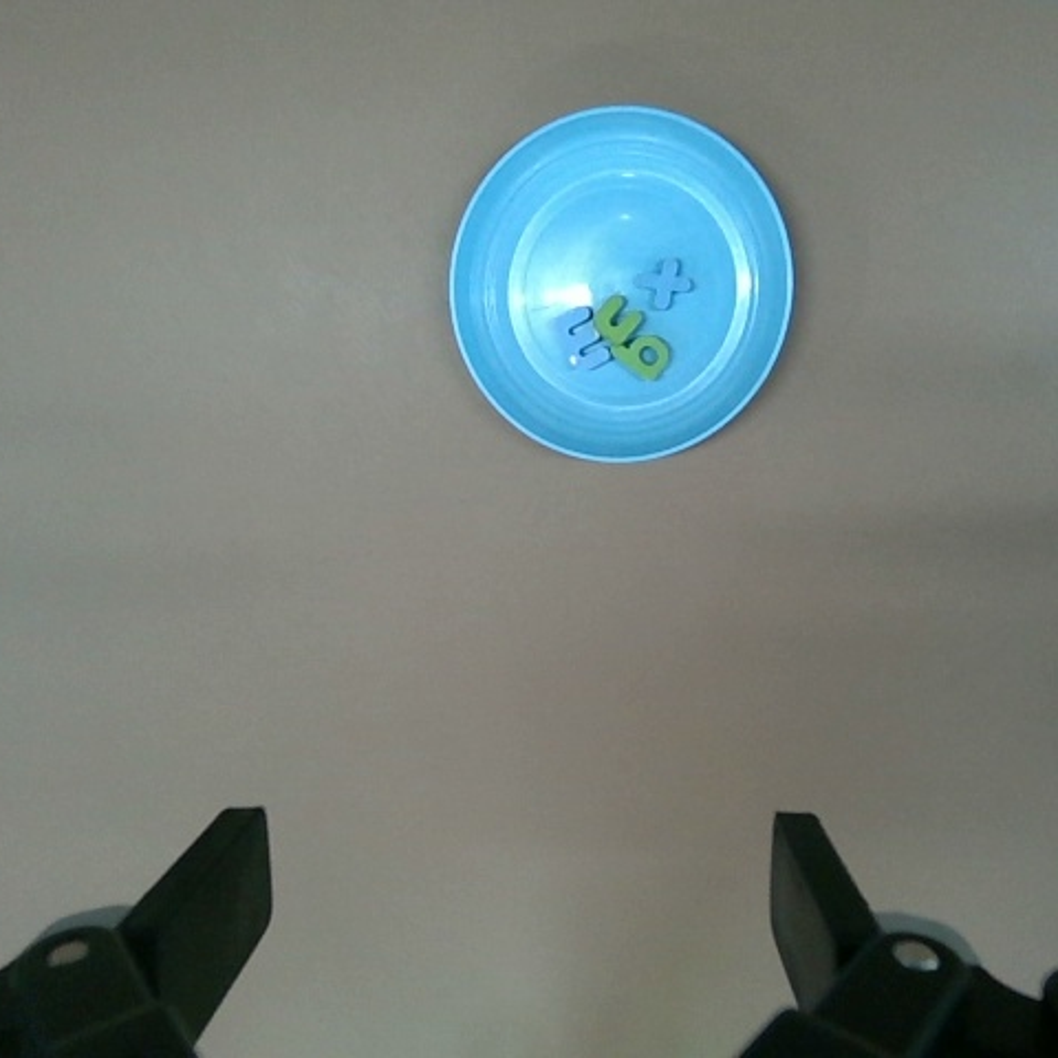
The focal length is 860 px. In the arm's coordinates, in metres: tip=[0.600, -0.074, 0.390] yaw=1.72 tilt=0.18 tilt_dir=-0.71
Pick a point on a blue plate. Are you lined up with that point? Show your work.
Blue plate: pixel (622, 254)
Spot straight below the gripper: (639, 510)
Error right in the image ≈ -0.010 m
Error up in the image ≈ 0.157 m
Image right, in the arm's axes = (cos(yaw), sin(yaw)) = (cos(1.72), sin(1.72)) = (-0.149, 0.989)
Image up, in the arm's axes = (-sin(yaw), cos(yaw)) = (-0.989, -0.149)
Move = error right × image right + error up × image up = -0.010 × (-0.149, 0.989) + 0.157 × (-0.989, -0.149) = (-0.154, -0.033) m
Goal = tip + move = (0.600, -0.074) + (-0.154, -0.033) = (0.446, -0.107) m
Distance to move = √((-0.154)² + (-0.033)²) = 0.157 m
Lined up (within 0.02 m)? 0.157 ≥ 0.02, so no
